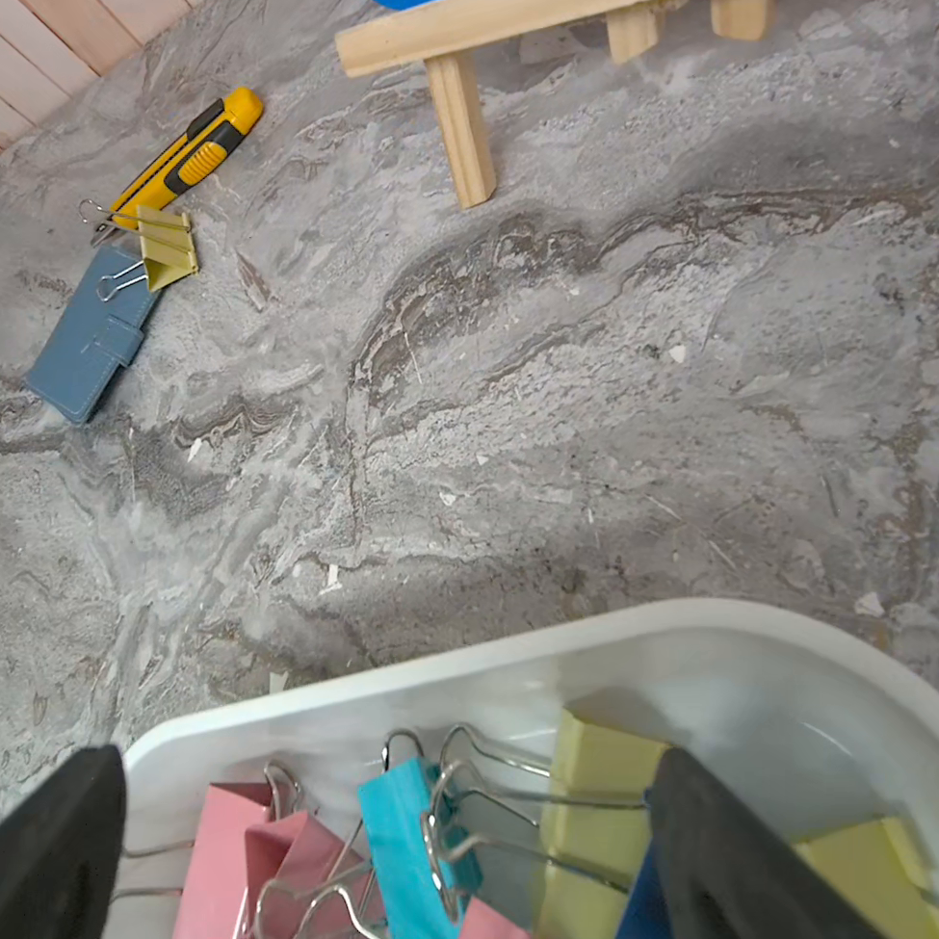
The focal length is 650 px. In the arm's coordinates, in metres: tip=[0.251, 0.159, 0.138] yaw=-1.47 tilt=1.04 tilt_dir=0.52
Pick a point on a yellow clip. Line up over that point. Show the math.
Yellow clip: pixel (606, 760)
Spot straight below the gripper: (611, 766)
Gap right in the image ≈ -0.001 m
Gap up in the image ≈ 0.001 m
Image right, in the arm's axes = (cos(yaw), sin(yaw)) = (cos(-1.47), sin(-1.47)) = (0.101, -0.995)
Image up, in the arm's axes = (-sin(yaw), cos(yaw)) = (0.995, 0.101)
Move = gap right × image right + gap up × image up = -0.001 × (0.101, -0.995) + 0.001 × (0.995, 0.101) = (0.001, 0.001) m
New position = tip + move = (0.251, 0.159) + (0.001, 0.001) = (0.252, 0.160) m
Length of the move = √(0.001² + 0.001²) = 0.001 m
Already lined up (within 0.02 m)? 0.001 < 0.02, so yes
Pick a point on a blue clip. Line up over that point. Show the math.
Blue clip: pixel (394, 799)
Spot straight below the gripper: (611, 766)
Gap right in the image ≈ -0.063 m
Gap up in the image ≈ -0.010 m
Image right, in the arm's axes = (cos(yaw), sin(yaw)) = (cos(-1.47), sin(-1.47)) = (0.101, -0.995)
Image up, in the arm's axes = (-sin(yaw), cos(yaw)) = (0.995, 0.101)
Move = gap right × image right + gap up × image up = -0.063 × (0.101, -0.995) + (-0.010) × (0.995, 0.101) = (-0.016, 0.062) m
New position = tip + move = (0.251, 0.159) + (-0.016, 0.062) = (0.235, 0.221) m
Length of the move = √((-0.016)² + 0.062²) = 0.064 m
Already lined up (within 0.02 m)? 0.064 ≥ 0.02, so no
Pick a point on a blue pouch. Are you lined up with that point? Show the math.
Blue pouch: pixel (98, 334)
Spot straight below the gripper: (611, 766)
Gap right in the image ≈ -0.298 m
Gap up in the image ≈ 0.226 m
Image right, in the arm's axes = (cos(yaw), sin(yaw)) = (cos(-1.47), sin(-1.47)) = (0.101, -0.995)
Image up, in the arm's axes = (-sin(yaw), cos(yaw)) = (0.995, 0.101)
Move = gap right × image right + gap up × image up = -0.298 × (0.101, -0.995) + 0.226 × (0.995, 0.101) = (0.195, 0.319) m
New position = tip + move = (0.251, 0.159) + (0.195, 0.319) = (0.446, 0.478) m
Length of the move = √(0.195² + 0.319²) = 0.374 m
Lined up (within 0.02 m)? 0.374 ≥ 0.02, so no
